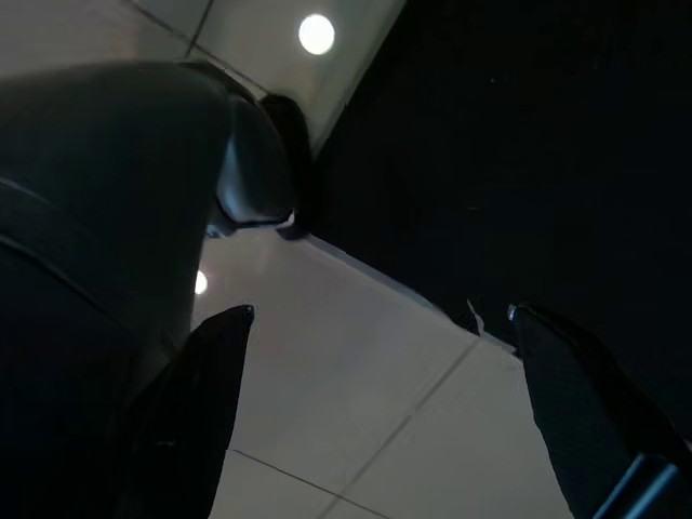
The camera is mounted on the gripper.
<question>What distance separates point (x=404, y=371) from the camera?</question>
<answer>Approx. 72.2cm</answer>
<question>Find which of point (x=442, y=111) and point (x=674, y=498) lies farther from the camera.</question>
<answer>Point (x=442, y=111)</answer>
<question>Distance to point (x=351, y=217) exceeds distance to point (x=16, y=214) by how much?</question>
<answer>Approx. 53.4cm</answer>
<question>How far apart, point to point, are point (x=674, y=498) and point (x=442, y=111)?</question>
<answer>Approx. 58.0cm</answer>
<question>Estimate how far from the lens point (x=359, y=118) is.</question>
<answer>Approx. 61.4cm</answer>
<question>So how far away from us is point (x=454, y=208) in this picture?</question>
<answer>Approx. 63.6cm</answer>
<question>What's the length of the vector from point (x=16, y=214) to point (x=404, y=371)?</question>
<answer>Approx. 66.2cm</answer>
